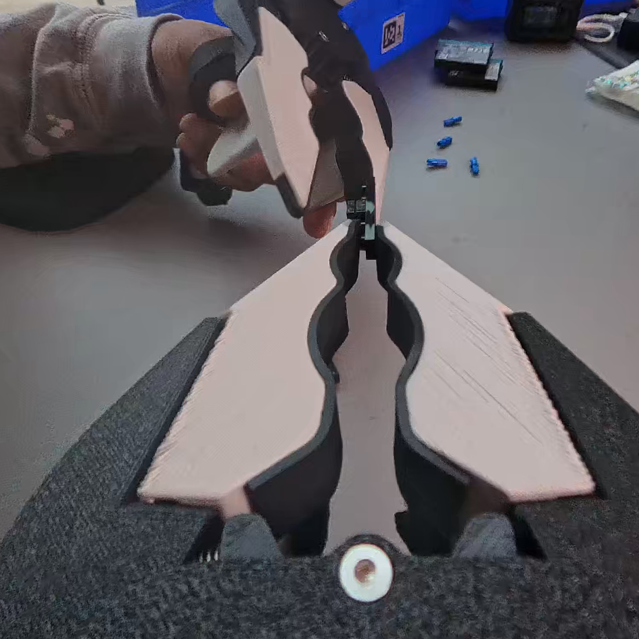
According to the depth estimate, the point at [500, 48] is 0.471 meters from the camera.
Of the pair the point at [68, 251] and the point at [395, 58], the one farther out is the point at [395, 58].
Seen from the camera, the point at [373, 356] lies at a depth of 0.240 meters.
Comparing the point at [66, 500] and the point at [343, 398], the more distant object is the point at [343, 398].
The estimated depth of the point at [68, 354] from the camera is 0.260 meters.
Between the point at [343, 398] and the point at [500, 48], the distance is 0.458 meters.
